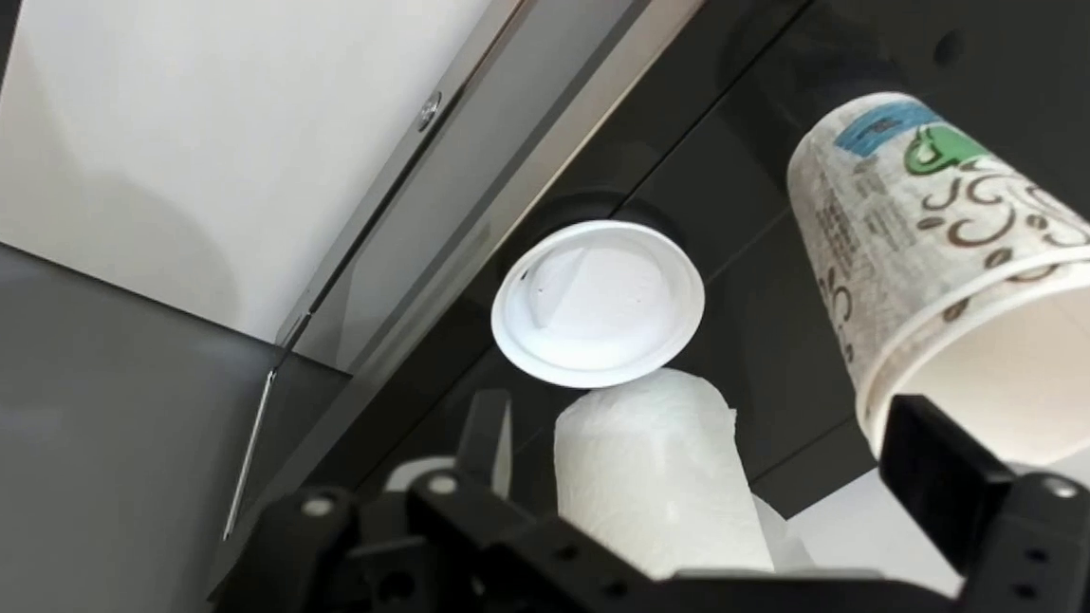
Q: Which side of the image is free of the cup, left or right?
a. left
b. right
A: a
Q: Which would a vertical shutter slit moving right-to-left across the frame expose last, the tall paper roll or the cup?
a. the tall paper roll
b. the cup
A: a
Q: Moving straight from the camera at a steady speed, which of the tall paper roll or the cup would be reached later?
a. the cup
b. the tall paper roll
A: b
